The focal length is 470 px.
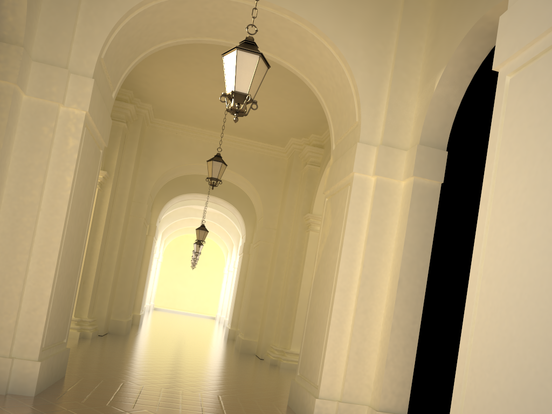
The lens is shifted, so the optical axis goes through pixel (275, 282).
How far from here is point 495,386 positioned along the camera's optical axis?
2977 mm

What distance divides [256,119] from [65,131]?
26.0ft

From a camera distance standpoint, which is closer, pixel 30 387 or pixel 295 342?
pixel 30 387

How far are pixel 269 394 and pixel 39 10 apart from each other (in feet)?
21.5

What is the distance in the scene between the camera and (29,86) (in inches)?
224

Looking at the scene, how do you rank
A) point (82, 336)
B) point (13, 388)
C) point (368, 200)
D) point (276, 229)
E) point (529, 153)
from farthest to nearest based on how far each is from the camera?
point (276, 229), point (82, 336), point (368, 200), point (13, 388), point (529, 153)

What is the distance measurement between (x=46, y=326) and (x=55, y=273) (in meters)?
0.68

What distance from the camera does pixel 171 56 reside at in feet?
33.9

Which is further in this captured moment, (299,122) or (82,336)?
(299,122)

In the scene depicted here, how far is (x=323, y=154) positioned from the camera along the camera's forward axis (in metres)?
13.3

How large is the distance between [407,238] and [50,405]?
15.9 feet

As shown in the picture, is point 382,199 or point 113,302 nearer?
point 382,199

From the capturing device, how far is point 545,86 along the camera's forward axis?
3.00 metres

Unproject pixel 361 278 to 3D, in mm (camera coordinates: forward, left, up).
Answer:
(6465, -1170, 53)

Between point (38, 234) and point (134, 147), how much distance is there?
27.1 ft

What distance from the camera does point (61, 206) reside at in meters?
5.86

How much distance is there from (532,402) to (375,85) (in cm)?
531

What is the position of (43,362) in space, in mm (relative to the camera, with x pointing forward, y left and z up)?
(5860, 2881, -996)

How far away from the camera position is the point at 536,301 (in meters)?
2.76

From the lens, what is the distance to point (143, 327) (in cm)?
1802

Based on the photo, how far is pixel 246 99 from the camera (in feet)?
15.2

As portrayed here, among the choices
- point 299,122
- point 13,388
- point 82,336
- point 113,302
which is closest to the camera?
point 13,388

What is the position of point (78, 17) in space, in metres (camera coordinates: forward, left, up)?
(5.95, 2.48, 3.34)
